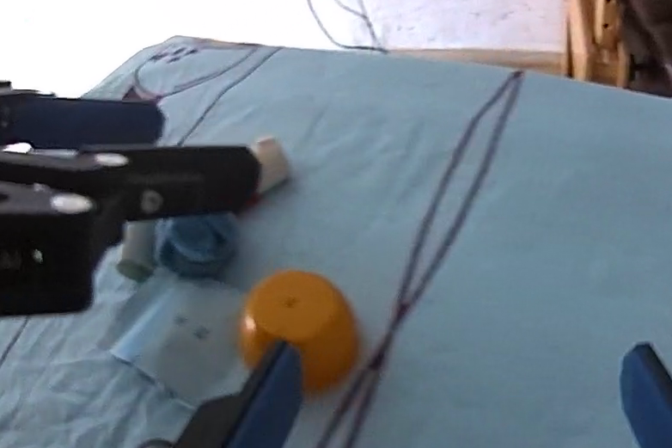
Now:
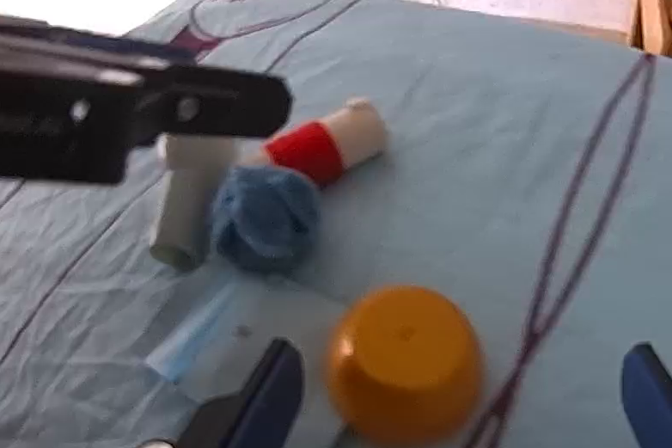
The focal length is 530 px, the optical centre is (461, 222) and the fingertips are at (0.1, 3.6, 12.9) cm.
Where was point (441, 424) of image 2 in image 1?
[327, 377]
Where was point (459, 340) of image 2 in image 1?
[331, 306]
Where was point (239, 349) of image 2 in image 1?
[177, 333]
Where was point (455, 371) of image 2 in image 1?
[325, 326]
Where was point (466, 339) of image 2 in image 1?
[335, 305]
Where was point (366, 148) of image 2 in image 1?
[274, 176]
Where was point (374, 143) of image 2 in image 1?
[280, 171]
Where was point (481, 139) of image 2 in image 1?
[367, 159]
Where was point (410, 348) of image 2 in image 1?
[293, 315]
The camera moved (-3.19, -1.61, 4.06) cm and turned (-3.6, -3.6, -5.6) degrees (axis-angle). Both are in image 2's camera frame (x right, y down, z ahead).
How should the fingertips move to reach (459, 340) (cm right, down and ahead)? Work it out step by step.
In image 1: (331, 306)
Lens distortion: small
Without the rotation = (331, 306) rotated by (3.6, 3.6, 5.6) degrees = (361, 260)
Disparity in x = 361 − 459 = -98 px
Pixels from centre = 361 − 461 = -100 px
Depth = (focal length × move right − pixels from centre × move ahead) ÷ disparity = (530 × (-3.19) − (-100) × 4.06) ÷ (-98) = (-1690.7 − (-406)) ÷ (-98) = -1284.7 ÷ (-98) = 13.1 cm
Right of the camera = (x − centre x) × depth ÷ focal length = (459 − 461) × 13.1 ÷ 530 = 0.0 cm
Down from the camera = (y − centre y) × depth ÷ focal length = (340 − 222) × 13.1 ÷ 530 = 2.9 cm
From the fingertips = (right, down, depth) − fingertips = (0.0, 2.9, 13.1) − (0.1, 3.6, 12.9) = (-0.1, -0.7, 0.2) cm
Would the fingertips close on that exact spot? yes
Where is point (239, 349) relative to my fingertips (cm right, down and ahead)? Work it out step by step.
In image 1: (177, 333)
Lens distortion: noticeable, but triangulation still works here
Without the rotation = (177, 333) rotated by (3.6, 3.6, 5.6) degrees = (213, 270)
Disparity in y = 270 − 349 = -79 px
Pixels from centre = 270 − 222 = 48 px
Depth = (focal length × move down − pixels from centre × move ahead) ÷ disparity = (530 × (-1.61) − 48 × 4.06) ÷ (-79) = (-853.3 − 194.88) ÷ (-79) = -1048.18 ÷ (-79) = 13.3 cm
Right of the camera ≈ -6.1 cm
Down from the camera ≈ 3.5 cm
From the fingertips = (right, down, depth) − fingertips = (-6.1, 3.5, 13.3) − (0.1, 3.6, 12.9) = (-6.2, -0.1, 0.4) cm
Would the fingertips close on that exact spot? no
